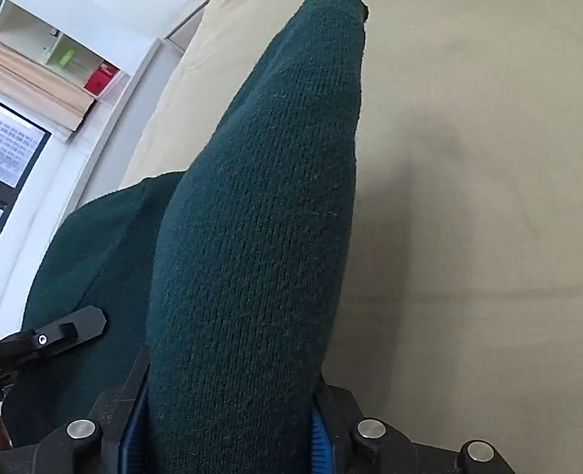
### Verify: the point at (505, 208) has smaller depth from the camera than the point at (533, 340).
no

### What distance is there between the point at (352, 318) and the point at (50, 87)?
The direct distance between the point at (352, 318) and the point at (50, 87) works out to 265.0 centimetres.

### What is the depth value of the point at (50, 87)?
Along the camera's viewing axis, the point at (50, 87) is 203.4 centimetres out.

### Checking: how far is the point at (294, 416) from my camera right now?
The camera sees the point at (294, 416) at a depth of 8.8 centimetres.

